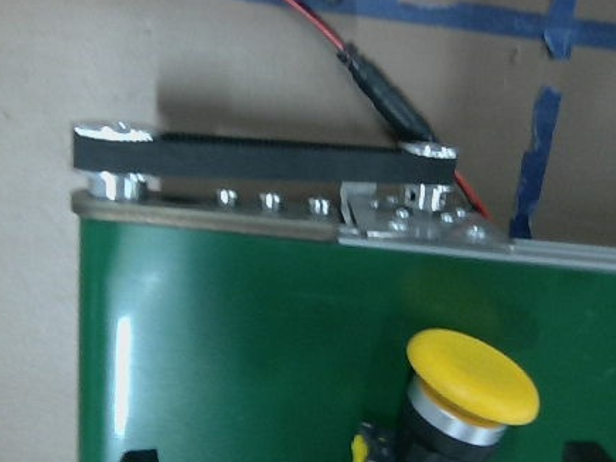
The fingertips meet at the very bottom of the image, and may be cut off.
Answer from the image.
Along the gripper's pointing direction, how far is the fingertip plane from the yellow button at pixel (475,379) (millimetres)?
About 32 mm, forward only.
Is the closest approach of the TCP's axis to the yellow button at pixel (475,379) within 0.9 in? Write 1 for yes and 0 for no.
0
